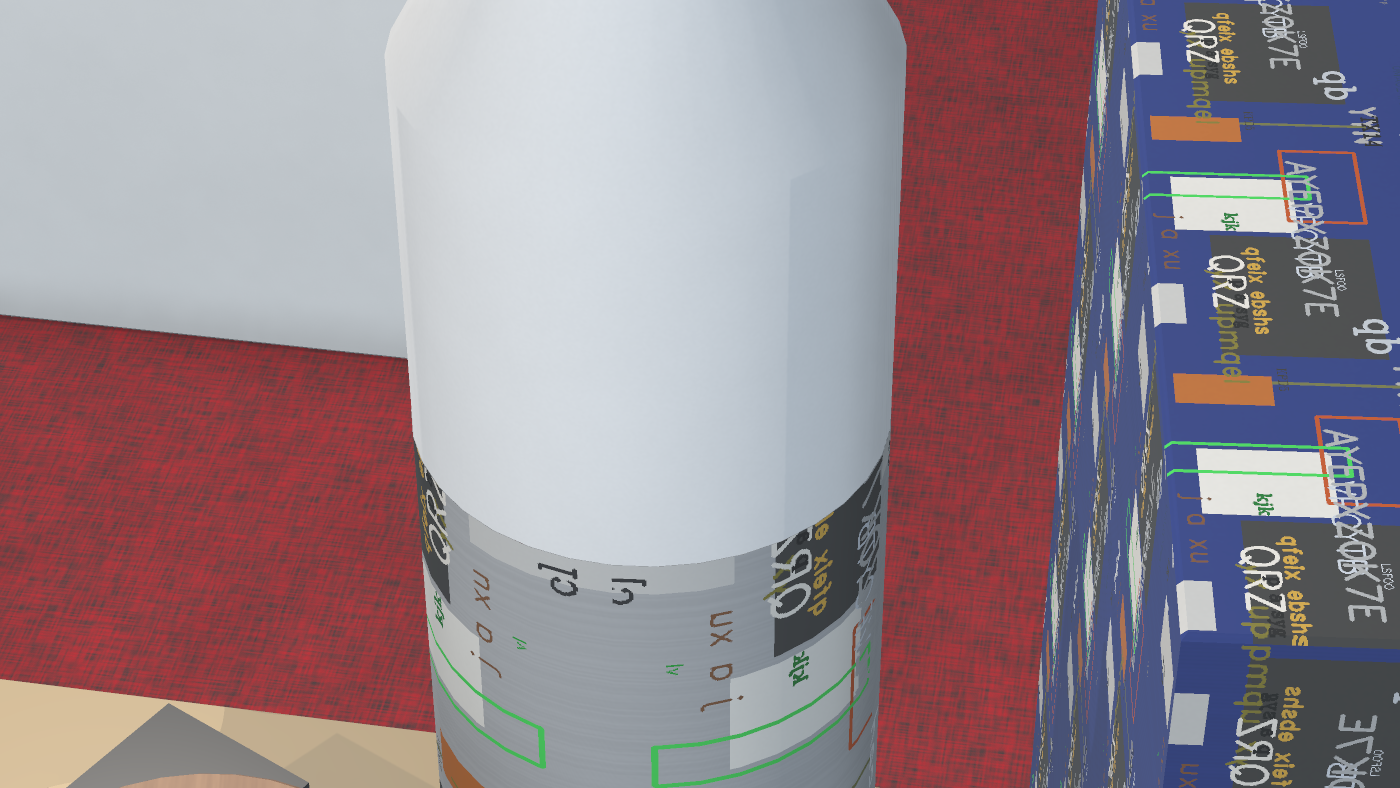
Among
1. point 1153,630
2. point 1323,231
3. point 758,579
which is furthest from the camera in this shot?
point 758,579

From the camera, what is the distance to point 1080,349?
0.556 meters

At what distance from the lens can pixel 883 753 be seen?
1.603m

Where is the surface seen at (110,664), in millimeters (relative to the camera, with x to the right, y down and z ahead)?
(-299, 137, 1653)

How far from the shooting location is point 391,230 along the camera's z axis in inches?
70.19

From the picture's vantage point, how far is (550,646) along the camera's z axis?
0.582 m

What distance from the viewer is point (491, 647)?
59.2 centimetres

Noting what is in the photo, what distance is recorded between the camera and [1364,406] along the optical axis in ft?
1.339

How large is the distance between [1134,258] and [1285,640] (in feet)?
0.304

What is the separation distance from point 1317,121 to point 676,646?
17.2cm

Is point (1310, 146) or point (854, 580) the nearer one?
point (1310, 146)

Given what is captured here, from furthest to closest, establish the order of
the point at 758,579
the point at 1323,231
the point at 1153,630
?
1. the point at 758,579
2. the point at 1323,231
3. the point at 1153,630

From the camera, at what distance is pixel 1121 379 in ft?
1.543

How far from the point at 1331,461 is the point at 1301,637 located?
32 millimetres

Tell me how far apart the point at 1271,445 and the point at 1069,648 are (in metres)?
0.161

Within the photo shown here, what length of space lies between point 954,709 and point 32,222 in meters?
0.594

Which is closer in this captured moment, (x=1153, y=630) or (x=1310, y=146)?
(x=1153, y=630)

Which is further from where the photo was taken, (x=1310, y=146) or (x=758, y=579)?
(x=758, y=579)

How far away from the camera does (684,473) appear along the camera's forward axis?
0.552 metres

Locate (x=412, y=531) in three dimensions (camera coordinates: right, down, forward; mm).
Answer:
(-152, 73, 1731)

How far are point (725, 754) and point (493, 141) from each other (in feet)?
0.447

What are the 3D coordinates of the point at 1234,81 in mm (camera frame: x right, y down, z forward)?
(76, -44, 464)

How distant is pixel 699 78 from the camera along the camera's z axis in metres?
0.513
